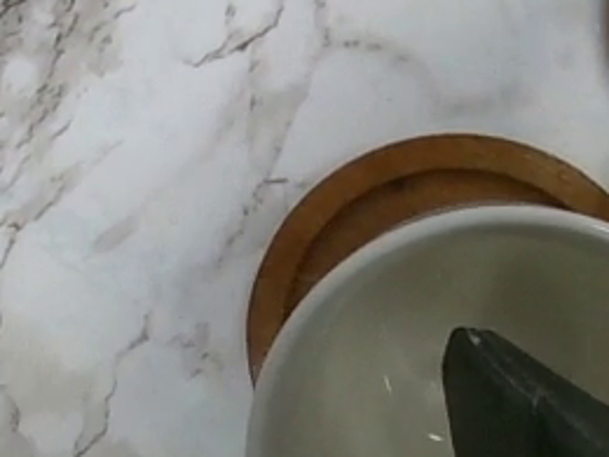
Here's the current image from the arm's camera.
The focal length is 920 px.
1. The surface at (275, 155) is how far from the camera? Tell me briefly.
Around 25.6 centimetres.
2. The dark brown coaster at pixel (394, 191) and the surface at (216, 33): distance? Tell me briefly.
approx 6.7 centimetres
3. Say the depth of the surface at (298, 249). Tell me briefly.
24.5 centimetres.
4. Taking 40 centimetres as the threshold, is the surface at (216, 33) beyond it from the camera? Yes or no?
No
